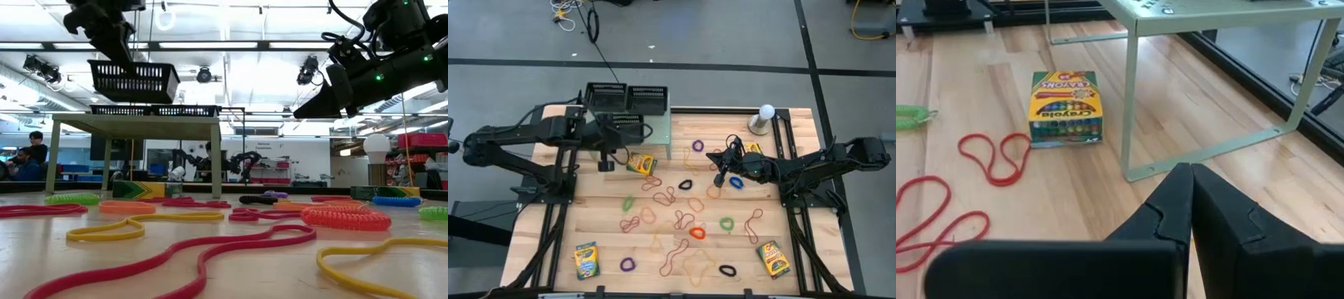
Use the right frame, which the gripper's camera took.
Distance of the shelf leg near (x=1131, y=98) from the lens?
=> ~10 in
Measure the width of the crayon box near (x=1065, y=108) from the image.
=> ~3 in
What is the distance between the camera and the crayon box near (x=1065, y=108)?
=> ~13 in
